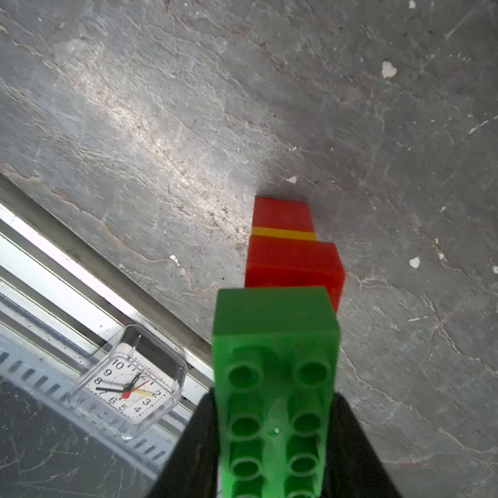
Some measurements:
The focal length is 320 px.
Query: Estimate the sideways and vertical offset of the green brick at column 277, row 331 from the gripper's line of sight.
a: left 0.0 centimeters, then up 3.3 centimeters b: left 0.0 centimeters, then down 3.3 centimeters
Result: a
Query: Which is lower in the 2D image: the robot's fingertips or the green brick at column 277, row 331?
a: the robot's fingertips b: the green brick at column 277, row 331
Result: a
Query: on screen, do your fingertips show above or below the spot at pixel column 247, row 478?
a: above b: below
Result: a
